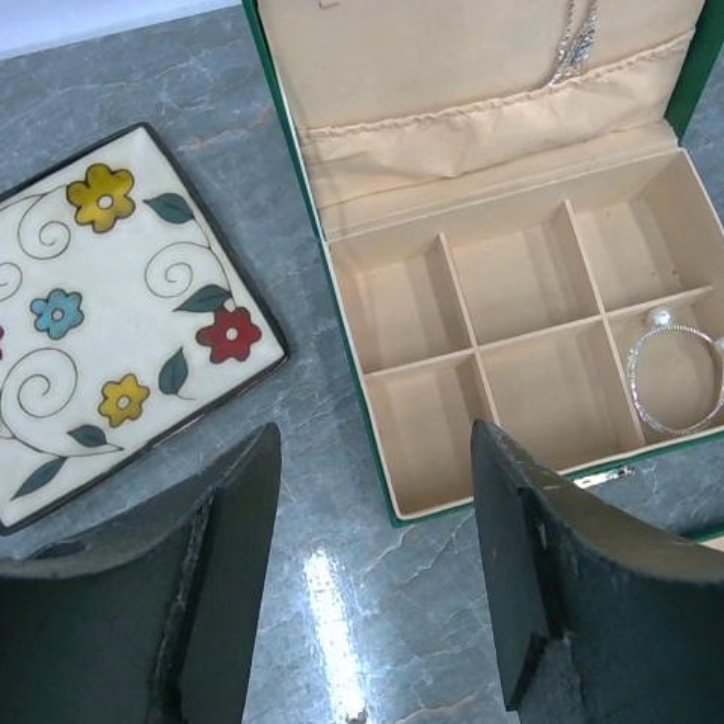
Q: Which of the image's two halves, left or right, should you print if you want the floral tile at column 79, row 317 out of the print?
A) left
B) right
A: B
Q: If the photo were rotated a quarter turn counterclockwise, would the green tan-lined jewelry box at column 509, row 217 end up nearer the top or bottom?
A) bottom
B) top
A: B
